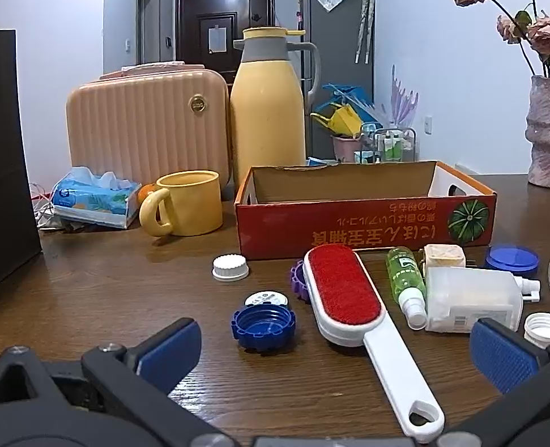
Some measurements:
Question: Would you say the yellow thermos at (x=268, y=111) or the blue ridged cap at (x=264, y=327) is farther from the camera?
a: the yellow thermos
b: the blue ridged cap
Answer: a

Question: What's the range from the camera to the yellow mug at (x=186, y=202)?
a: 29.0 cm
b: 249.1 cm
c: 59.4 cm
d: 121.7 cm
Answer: c

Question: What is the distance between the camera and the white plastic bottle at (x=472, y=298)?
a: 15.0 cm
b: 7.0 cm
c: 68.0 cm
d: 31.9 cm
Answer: d

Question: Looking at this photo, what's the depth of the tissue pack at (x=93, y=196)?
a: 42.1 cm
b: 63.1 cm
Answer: b

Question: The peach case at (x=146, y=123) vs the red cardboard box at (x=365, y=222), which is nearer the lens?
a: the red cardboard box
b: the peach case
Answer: a

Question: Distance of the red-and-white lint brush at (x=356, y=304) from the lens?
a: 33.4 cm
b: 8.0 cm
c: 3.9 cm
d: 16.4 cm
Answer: a

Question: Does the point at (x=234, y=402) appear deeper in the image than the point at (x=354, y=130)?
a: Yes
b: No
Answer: b

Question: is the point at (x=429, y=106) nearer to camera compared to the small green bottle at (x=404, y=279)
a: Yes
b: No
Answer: b

